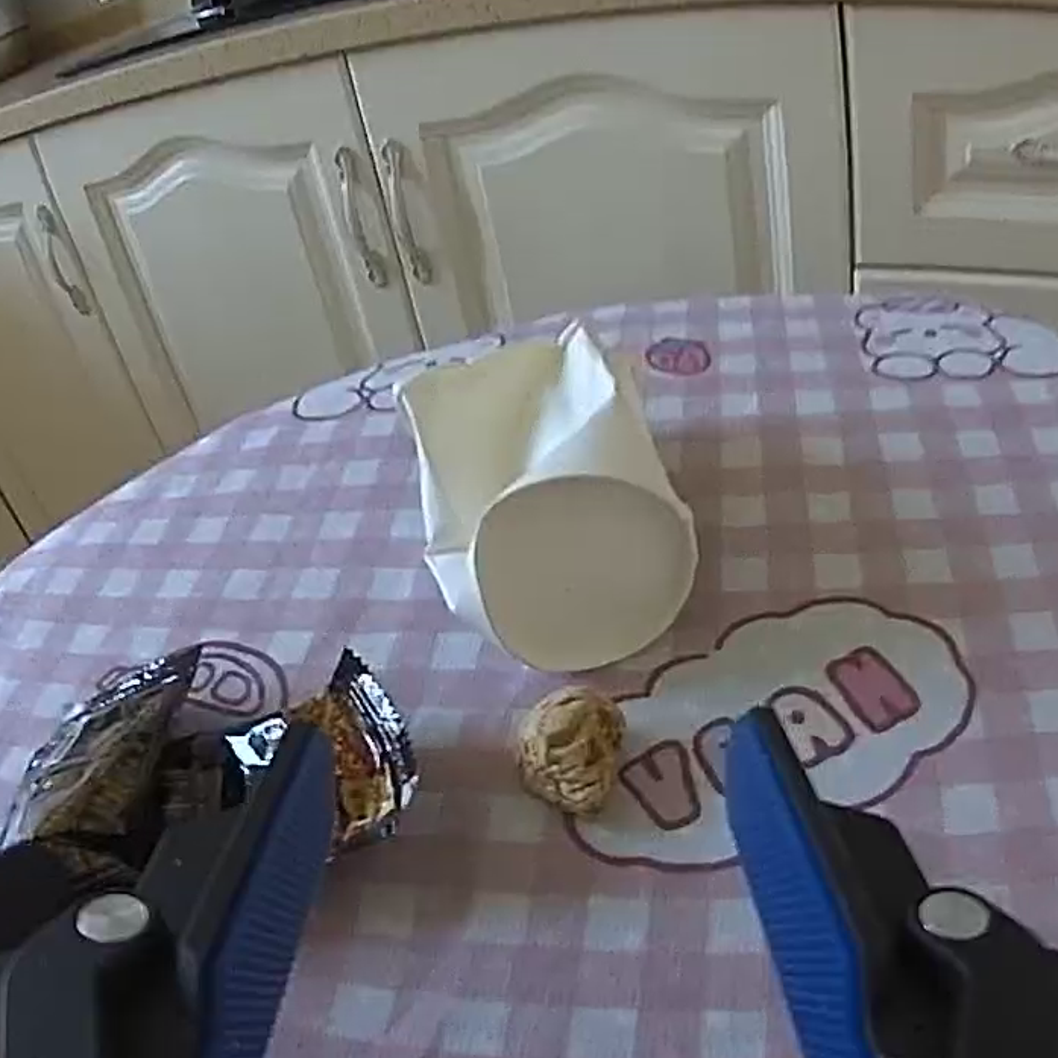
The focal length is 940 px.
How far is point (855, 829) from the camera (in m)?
0.092
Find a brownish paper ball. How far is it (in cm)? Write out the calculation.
Pixel: (571, 770)
Opposite edges: (560, 812), (576, 687)
Size in pixels = sqrt((576 - 560)^2 + (812 - 687)^2) = 126 px
Actual size: about 2.7 cm
Depth = focal length * actual size / size in pixels = 940 * 2.7 / 126 = 20.1 cm
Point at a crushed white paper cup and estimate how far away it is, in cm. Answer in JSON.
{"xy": [563, 535], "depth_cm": 20.4}
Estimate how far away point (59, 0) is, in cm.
130.8
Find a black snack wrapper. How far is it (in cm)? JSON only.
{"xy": [108, 777], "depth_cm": 18.9}
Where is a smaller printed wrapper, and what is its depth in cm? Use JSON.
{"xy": [374, 755], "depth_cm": 19.2}
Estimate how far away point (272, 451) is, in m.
0.323
